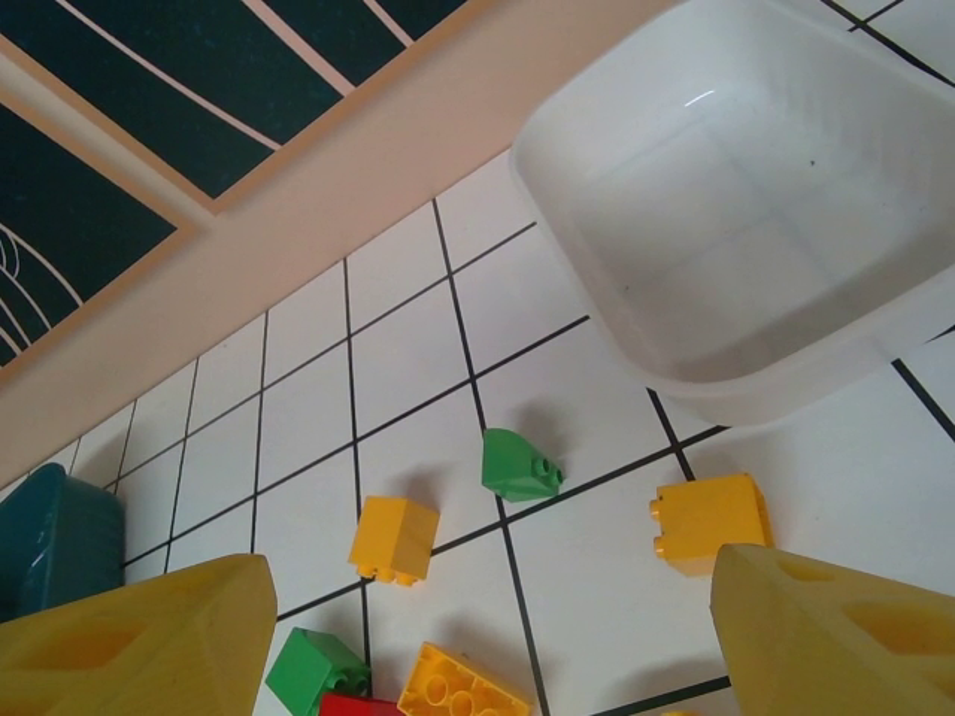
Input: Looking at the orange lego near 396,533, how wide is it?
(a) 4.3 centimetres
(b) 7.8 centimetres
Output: a
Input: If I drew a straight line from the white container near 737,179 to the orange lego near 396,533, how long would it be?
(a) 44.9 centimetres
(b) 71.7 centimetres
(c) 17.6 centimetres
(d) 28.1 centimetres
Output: d
